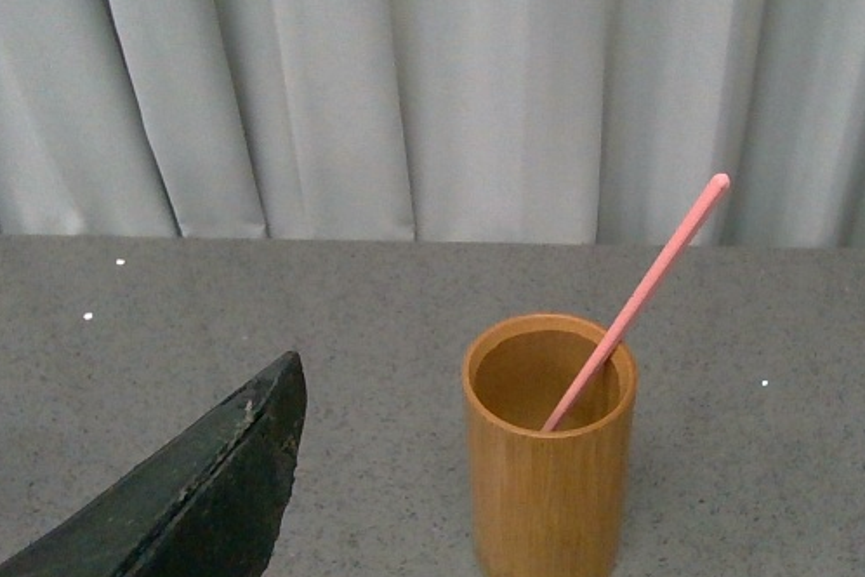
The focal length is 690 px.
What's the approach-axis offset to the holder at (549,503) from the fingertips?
12.7 cm from the fingertips.
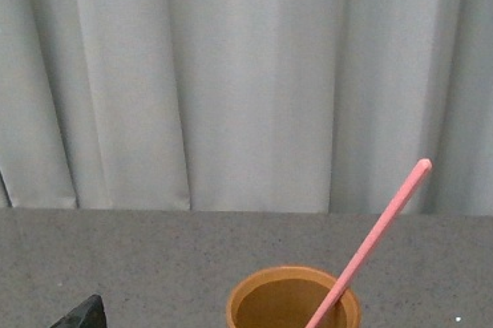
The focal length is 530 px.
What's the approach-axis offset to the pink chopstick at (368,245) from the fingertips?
17.9 cm from the fingertips.
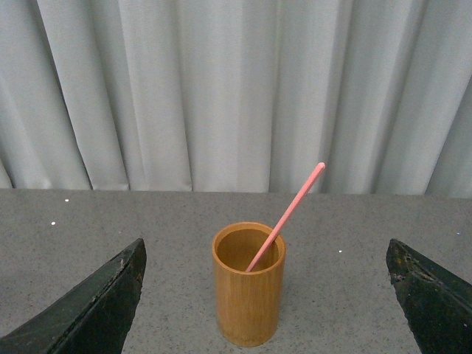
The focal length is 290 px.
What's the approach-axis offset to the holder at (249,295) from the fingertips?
12.7 cm from the fingertips.
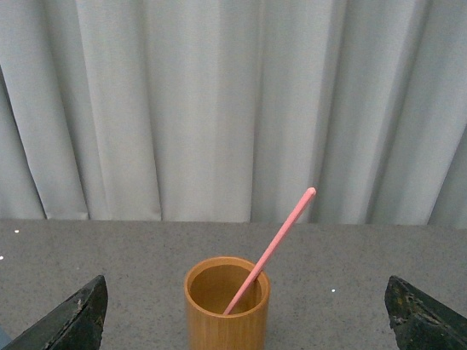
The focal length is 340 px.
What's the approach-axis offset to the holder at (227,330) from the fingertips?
12.7 cm from the fingertips.
